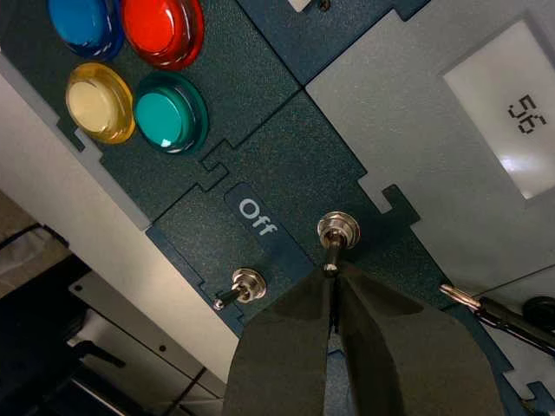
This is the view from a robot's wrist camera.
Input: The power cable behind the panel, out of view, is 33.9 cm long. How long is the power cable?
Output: The power cable is 33.9 cm long.
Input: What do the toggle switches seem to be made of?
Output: They seem to be made of shiny metal.
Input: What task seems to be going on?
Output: Flipping a toggle switch
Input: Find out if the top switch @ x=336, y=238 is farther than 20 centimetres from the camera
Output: no
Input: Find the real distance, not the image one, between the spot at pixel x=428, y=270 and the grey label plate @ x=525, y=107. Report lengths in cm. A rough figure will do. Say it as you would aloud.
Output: seven centimetres
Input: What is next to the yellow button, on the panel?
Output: The green button
